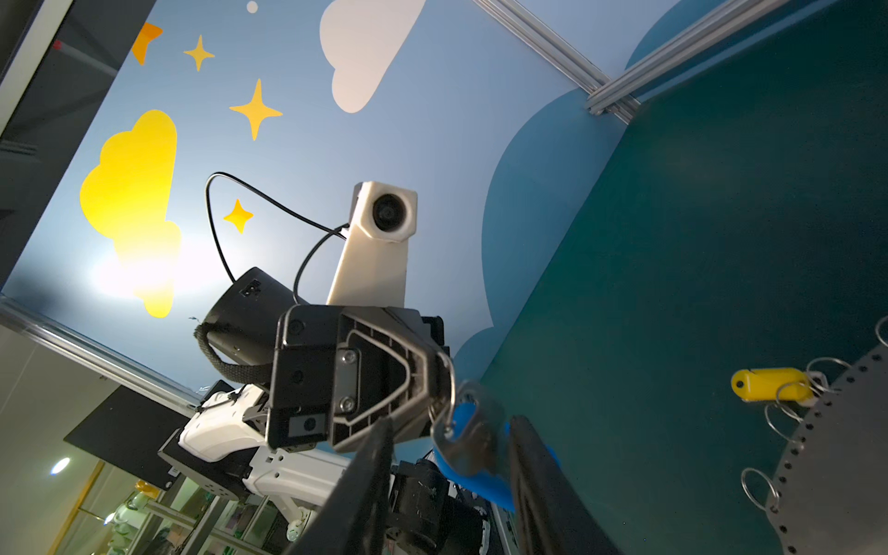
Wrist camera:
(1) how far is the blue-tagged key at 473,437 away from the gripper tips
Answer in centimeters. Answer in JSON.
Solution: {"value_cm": 0.9}
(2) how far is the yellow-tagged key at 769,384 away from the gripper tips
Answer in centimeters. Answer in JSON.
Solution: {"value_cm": 28.8}
